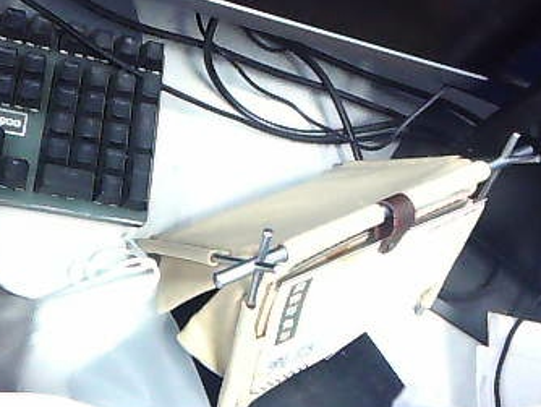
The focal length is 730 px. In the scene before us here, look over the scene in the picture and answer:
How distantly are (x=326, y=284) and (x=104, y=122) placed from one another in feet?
0.61

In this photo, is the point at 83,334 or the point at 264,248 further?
the point at 83,334

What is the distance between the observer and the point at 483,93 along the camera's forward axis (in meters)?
0.54

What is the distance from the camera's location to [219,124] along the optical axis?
58.6 centimetres

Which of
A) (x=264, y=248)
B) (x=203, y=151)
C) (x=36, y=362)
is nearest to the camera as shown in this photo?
(x=264, y=248)

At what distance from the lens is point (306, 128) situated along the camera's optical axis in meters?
0.62

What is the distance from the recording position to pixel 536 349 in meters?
0.61

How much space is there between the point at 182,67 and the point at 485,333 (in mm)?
319

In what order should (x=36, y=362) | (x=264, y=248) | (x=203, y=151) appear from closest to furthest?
(x=264, y=248) < (x=36, y=362) < (x=203, y=151)

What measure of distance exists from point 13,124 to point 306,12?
0.21 meters

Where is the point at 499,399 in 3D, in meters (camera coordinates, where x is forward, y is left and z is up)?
(0.581, -0.166, -0.142)

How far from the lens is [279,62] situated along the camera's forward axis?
0.63 m

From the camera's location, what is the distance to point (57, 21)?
495mm

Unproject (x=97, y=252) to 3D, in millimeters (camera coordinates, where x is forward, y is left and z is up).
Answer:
(501, 118, -34)

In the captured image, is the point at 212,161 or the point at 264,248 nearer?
the point at 264,248

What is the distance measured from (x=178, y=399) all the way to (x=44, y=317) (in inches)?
4.04

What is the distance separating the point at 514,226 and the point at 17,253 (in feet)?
1.20

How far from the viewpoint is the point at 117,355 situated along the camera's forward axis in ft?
1.59

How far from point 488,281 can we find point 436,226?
0.562 ft

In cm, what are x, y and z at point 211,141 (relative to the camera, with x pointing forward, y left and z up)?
(57.7, 4.6, 4.8)

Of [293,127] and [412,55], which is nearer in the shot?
[412,55]

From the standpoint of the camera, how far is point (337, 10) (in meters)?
0.46

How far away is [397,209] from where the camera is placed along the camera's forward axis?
17.27 inches
